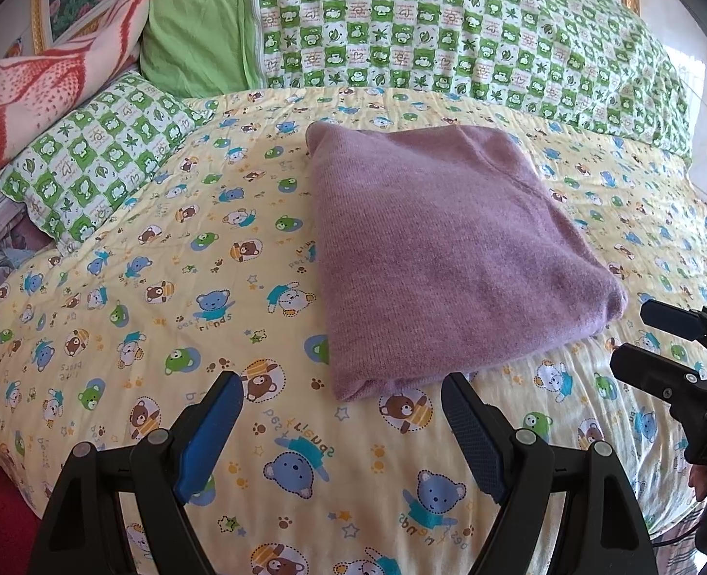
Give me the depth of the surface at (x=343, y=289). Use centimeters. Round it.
~21 cm
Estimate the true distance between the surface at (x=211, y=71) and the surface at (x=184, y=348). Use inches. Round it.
~24 in
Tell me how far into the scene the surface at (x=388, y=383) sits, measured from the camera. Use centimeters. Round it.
~18 cm
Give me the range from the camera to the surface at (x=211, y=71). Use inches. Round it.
~18 in
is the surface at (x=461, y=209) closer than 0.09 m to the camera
No
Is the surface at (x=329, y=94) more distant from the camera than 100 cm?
No
